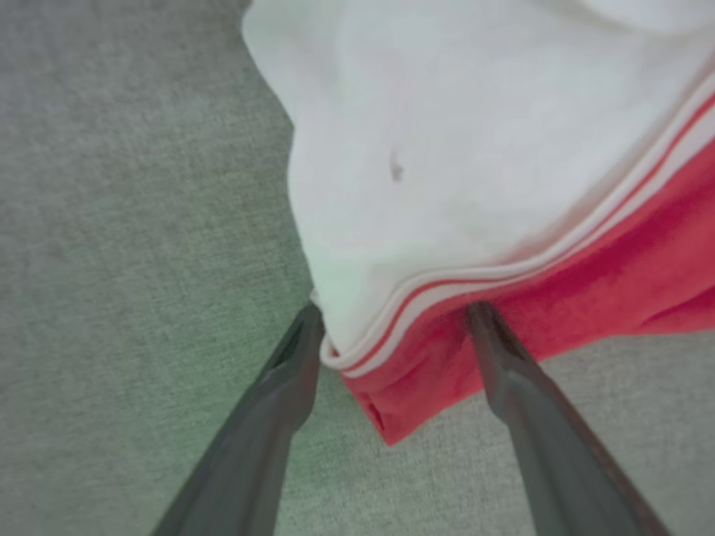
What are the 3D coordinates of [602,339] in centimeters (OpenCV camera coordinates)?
(8.1, 2.4, 11.2)

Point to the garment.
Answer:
(521,186)

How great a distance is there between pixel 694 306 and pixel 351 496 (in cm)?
13.4

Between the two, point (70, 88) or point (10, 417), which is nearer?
point (70, 88)

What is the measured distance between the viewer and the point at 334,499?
0.435 ft

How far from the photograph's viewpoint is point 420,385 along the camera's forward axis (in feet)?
0.36

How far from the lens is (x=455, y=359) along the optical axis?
107mm

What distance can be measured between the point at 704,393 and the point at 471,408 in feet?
0.28

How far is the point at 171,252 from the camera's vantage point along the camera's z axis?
10.6 centimetres

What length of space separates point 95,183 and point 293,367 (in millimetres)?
69

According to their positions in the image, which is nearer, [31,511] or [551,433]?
[551,433]

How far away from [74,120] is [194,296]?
0.05 m

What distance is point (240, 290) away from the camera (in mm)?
108

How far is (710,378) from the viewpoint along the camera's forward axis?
114mm

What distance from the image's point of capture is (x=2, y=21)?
8.7 centimetres

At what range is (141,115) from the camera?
9.3 cm

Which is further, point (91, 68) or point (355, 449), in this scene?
point (355, 449)

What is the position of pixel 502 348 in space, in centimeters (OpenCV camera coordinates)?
(3.3, 1.9, 8.1)
